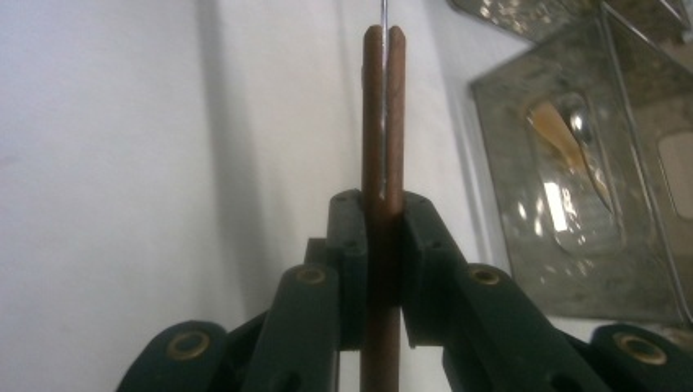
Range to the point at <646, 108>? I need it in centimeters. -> 34.8 centimeters
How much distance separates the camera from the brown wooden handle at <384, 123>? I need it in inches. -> 3.5 inches
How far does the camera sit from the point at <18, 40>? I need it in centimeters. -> 9.8 centimeters
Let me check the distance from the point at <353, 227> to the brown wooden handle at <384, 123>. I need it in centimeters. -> 2.8 centimeters
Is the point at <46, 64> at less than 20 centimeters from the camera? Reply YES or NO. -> YES
